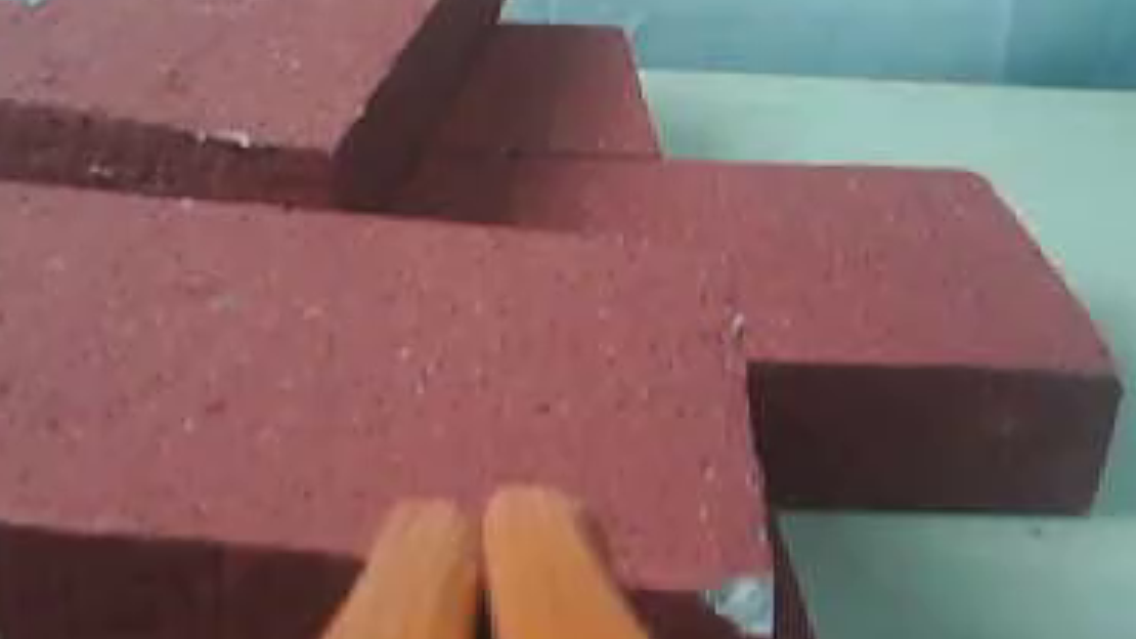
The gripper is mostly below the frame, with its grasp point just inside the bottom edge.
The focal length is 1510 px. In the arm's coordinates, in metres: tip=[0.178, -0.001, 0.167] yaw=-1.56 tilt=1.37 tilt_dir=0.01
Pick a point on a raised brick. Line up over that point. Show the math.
Raised brick: at (198, 367)
Where the gripper would land: below the image
Gap right in the image ≈ -0.054 m
Gap up in the image ≈ 0.155 m
Image right, in the arm's axes = (cos(yaw), sin(yaw)) = (cos(-1.56), sin(-1.56)) = (0.011, -1.000)
Image up, in the arm's axes = (-sin(yaw), cos(yaw)) = (1.000, 0.011)
Move = gap right × image right + gap up × image up = -0.054 × (0.011, -1.000) + 0.155 × (1.000, 0.011) = (0.154, 0.056) m
Target = tip + move = (0.178, -0.001) + (0.154, 0.056) = (0.332, 0.055) m
Length of the move = √(0.154² + 0.056²) = 0.164 m
Lined up before moving (within 0.02 m)? 0.164 ≥ 0.02, so no
